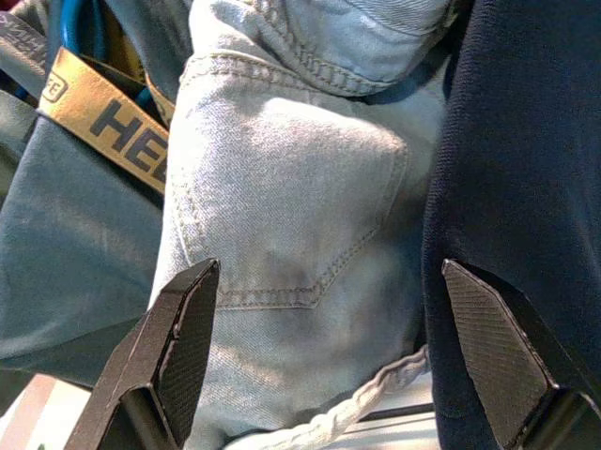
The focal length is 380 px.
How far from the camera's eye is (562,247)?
11.9 centimetres

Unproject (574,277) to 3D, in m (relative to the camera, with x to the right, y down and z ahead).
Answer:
(0.087, 0.018, 0.121)

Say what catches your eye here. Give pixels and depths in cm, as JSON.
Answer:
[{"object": "pale denim jeans", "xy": [300, 197], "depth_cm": 12.8}, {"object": "dark navy garment", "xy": [512, 169], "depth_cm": 11.3}]

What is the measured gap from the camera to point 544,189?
11.6 centimetres

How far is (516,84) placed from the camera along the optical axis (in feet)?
0.351

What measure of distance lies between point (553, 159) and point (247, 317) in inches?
4.35

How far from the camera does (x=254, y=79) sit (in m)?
0.122

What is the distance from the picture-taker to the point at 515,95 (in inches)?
4.24

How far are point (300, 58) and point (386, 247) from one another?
7.9 centimetres

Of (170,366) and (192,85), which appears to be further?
(192,85)

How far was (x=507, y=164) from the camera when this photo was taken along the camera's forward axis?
11.2 centimetres

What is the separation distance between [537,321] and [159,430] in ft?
0.256

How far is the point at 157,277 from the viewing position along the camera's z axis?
129 millimetres

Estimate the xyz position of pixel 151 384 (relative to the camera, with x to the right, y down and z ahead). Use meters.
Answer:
(-0.026, 0.029, 0.066)

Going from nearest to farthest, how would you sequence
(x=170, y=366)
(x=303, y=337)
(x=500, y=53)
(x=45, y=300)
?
(x=170, y=366) → (x=500, y=53) → (x=303, y=337) → (x=45, y=300)

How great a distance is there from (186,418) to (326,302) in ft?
0.249

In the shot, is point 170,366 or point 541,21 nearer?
point 170,366

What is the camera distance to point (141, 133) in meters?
0.179
